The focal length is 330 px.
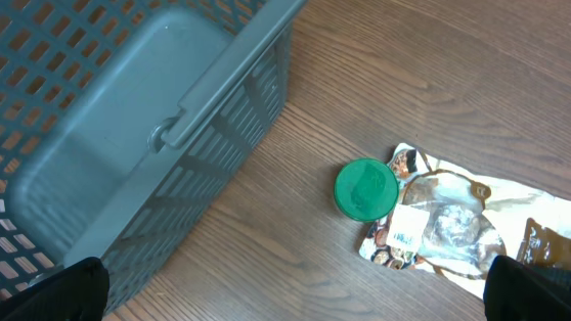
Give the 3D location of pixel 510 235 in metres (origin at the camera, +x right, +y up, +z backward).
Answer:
(0.271, -0.091, -0.396)

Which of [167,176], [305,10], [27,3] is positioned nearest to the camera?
[167,176]

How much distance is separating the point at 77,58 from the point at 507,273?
0.465 m

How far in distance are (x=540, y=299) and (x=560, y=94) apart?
18.68 inches

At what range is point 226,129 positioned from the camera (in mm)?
262

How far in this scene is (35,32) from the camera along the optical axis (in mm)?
341

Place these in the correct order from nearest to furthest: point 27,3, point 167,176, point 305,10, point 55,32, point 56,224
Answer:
point 167,176 < point 27,3 < point 55,32 < point 56,224 < point 305,10

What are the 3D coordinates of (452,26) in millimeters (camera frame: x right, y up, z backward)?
(229, 184, -451)

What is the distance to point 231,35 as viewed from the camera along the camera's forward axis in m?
0.435

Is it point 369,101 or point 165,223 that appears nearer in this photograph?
point 165,223

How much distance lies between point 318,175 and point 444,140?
16.8cm

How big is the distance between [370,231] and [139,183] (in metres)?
0.301

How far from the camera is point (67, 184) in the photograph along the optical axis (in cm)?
42.5

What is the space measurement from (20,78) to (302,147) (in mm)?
327

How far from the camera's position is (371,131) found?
0.437m

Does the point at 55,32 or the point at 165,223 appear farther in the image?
the point at 55,32

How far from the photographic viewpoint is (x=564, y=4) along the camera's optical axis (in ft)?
1.448

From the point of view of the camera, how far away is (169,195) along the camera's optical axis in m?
0.250

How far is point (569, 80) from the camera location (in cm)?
42.4

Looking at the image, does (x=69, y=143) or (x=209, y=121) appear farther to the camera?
(x=69, y=143)

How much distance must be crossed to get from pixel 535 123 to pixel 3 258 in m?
0.633

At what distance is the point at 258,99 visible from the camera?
0.949 ft

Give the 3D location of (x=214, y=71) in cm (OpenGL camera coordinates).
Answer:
(-4.1, 5.2, -19.3)
